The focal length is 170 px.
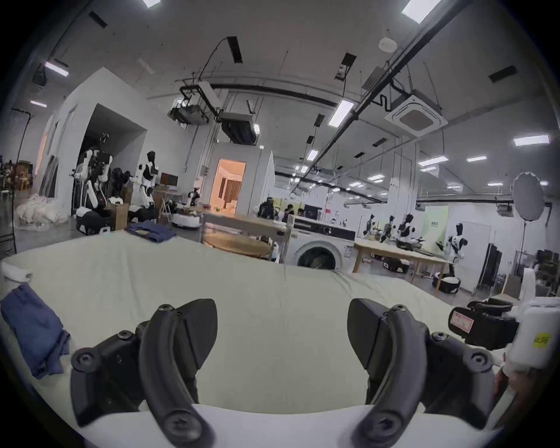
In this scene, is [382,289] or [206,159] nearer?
[382,289]

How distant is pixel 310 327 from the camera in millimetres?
417

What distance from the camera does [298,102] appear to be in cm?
535.2

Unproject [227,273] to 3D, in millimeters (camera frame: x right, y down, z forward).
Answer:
(-225, 207, 662)

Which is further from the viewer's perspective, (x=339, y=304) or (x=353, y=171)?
(x=353, y=171)

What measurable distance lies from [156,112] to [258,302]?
570.8cm

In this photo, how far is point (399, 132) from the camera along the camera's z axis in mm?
5060

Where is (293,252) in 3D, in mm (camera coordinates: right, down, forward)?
(110, 237, 1396)

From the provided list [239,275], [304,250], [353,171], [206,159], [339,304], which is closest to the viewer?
[339,304]

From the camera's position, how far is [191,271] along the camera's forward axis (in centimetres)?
58.2

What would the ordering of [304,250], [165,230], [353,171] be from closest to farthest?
[165,230] → [304,250] → [353,171]

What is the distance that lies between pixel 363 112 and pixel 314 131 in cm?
311.4

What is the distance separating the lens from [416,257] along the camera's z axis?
1387 mm

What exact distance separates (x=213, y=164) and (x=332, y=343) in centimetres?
690.3

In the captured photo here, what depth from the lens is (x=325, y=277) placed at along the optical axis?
2.864ft

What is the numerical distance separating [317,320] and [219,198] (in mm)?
7172

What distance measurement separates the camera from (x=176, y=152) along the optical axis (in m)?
4.77

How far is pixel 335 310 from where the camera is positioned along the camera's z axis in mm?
527

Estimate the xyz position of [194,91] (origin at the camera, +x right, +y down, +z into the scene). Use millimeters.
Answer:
(-2742, -4278, 3719)

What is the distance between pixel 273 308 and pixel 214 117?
672.6 centimetres

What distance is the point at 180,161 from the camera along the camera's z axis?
511.1 cm

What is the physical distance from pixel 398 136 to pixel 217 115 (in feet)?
24.26

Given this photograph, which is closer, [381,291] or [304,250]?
[381,291]
